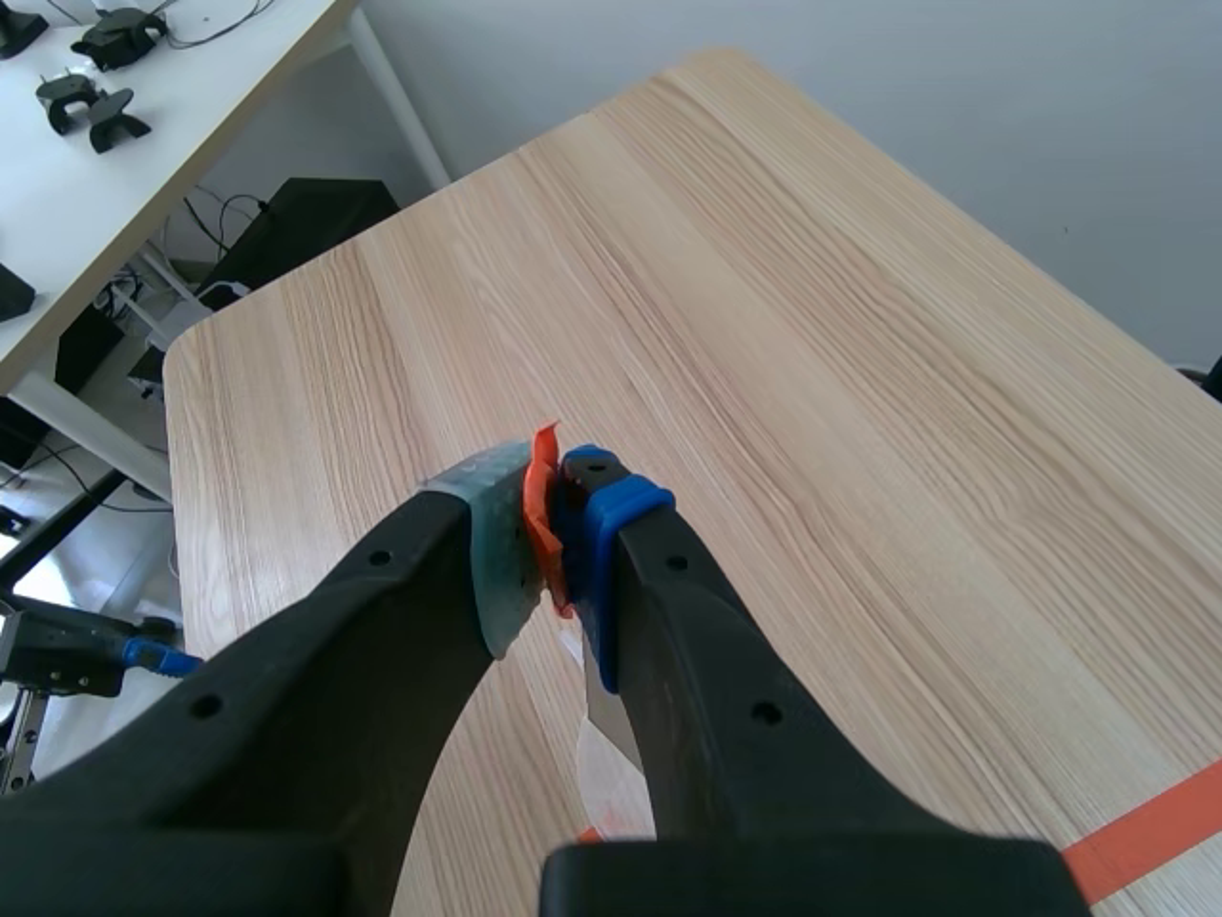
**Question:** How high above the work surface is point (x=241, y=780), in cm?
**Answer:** Roughly 34.0 centimetres

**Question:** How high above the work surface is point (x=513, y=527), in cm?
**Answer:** Roughly 29.9 centimetres

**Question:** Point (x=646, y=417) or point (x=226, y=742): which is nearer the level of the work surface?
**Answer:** Point (x=646, y=417)

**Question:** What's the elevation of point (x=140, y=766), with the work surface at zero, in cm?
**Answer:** Roughly 34.5 centimetres

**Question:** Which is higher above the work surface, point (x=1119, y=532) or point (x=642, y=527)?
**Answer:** Point (x=642, y=527)

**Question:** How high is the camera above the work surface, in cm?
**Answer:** Roughly 39.5 centimetres

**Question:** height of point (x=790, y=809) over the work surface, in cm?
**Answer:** Roughly 33.1 centimetres

